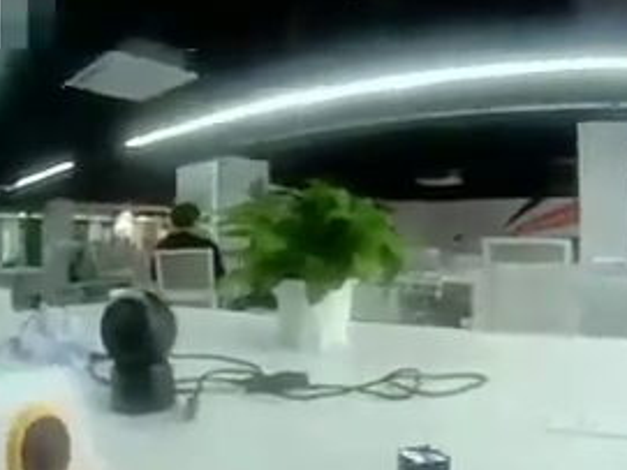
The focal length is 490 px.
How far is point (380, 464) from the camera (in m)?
0.41
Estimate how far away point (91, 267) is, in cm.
451.7
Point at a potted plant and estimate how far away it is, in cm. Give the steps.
Position in the image: (311, 241)
Opposite edges: (255, 293), (391, 224)
Apparent size = √((391 - 255)² + (293 - 224)²) = 153 px
Real size ≈ 28.3 cm
Depth = focal length × real size / apparent size = 490 × 28.3 / 153 = 90.6 cm
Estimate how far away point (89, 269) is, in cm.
451.2
